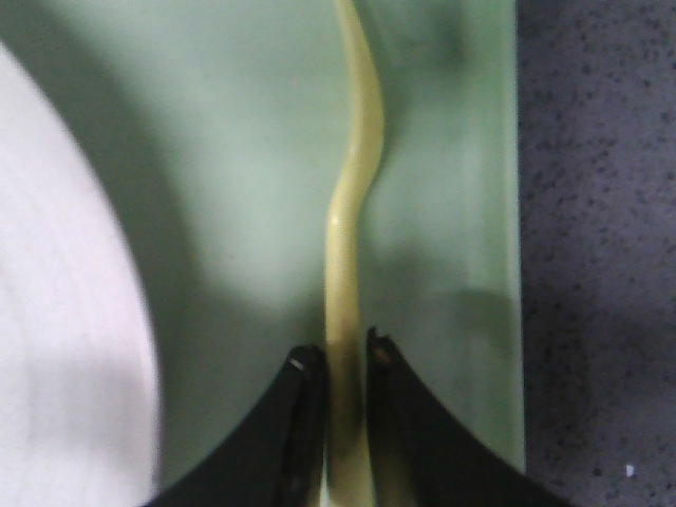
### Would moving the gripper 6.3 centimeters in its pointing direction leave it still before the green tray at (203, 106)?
Nope

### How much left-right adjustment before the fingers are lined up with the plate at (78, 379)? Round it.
Left: 6 centimeters

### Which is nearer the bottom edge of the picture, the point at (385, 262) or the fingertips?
The fingertips

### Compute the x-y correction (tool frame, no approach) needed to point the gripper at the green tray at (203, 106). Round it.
Left: 3 centimeters; up: 6 centimeters

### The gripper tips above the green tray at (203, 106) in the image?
Nope

